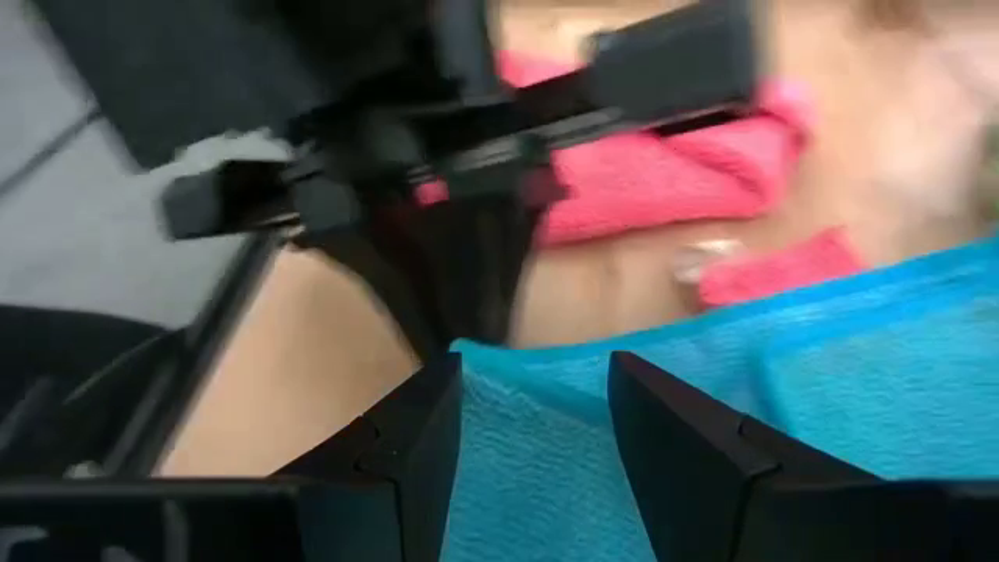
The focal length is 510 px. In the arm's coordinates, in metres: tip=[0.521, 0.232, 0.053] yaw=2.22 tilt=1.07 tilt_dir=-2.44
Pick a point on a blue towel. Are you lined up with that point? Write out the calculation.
Blue towel: at (542, 501)
Spot straight below the gripper: (549, 461)
Gap right in the picture ≈ -0.002 m
Gap up in the picture ≈ -0.011 m
Picture right, in the arm's axes = (cos(yaw), sin(yaw)) = (cos(2.22), sin(2.22)) = (-0.605, 0.797)
Picture up, in the arm's axes = (-sin(yaw), cos(yaw)) = (-0.797, -0.605)
Move = gap right * picture right + gap up * picture up = -0.002 * (-0.605, 0.797) + (-0.011) * (-0.797, -0.605) = (0.010, 0.005) m
Target = tip + move = (0.521, 0.232) + (0.010, 0.005) = (0.531, 0.237) m
Distance to move = sqrt(0.010^2 + 0.005^2) = 0.011 m
Lined up (within 0.02 m)? 0.011 < 0.02, so yes
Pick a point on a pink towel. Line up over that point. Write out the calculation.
Pink towel: at (740, 280)
Spot straight below the gripper: (549, 461)
Gap right in the picture ≈ 0.075 m
Gap up in the picture ≈ 0.065 m
Picture right, in the arm's axes = (cos(yaw), sin(yaw)) = (cos(2.22), sin(2.22)) = (-0.605, 0.797)
Picture up, in the arm's axes = (-sin(yaw), cos(yaw)) = (-0.797, -0.605)
Move = gap right * picture right + gap up * picture up = 0.075 * (-0.605, 0.797) + 0.065 * (-0.797, -0.605) = (-0.097, 0.020) m
Target = tip + move = (0.521, 0.232) + (-0.097, 0.020) = (0.424, 0.252) m
Distance to move = sqrt((-0.097)^2 + 0.020^2) = 0.099 m
Lined up already (within 0.02 m)? 0.099 >= 0.02, so no
